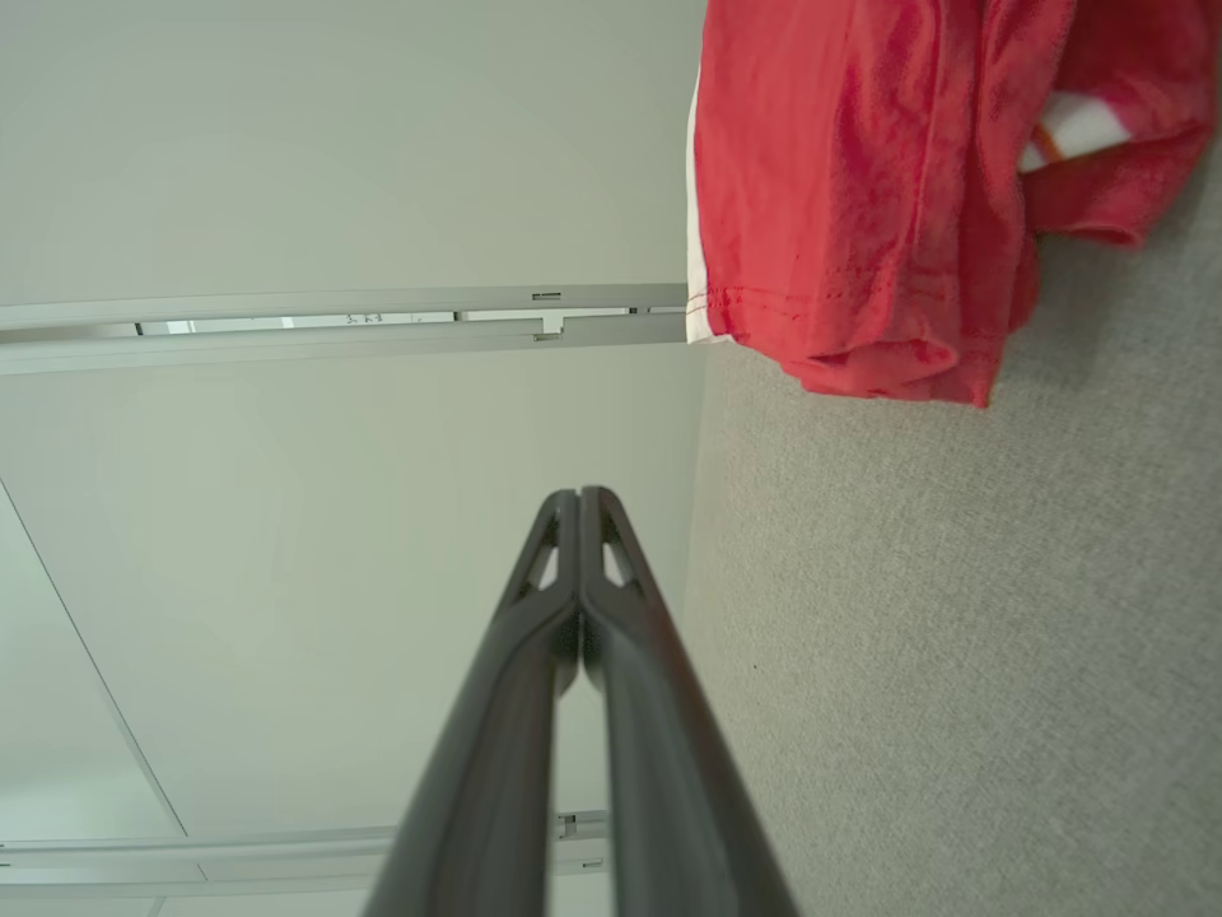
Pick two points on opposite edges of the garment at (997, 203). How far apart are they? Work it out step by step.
Actual size ~ 14.5 cm
Edges: (689, 203), (1170, 203)
Size in the image = 1170 - 689 = 481 px
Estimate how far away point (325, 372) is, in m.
0.79
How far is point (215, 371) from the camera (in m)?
0.79
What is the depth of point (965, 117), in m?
0.13
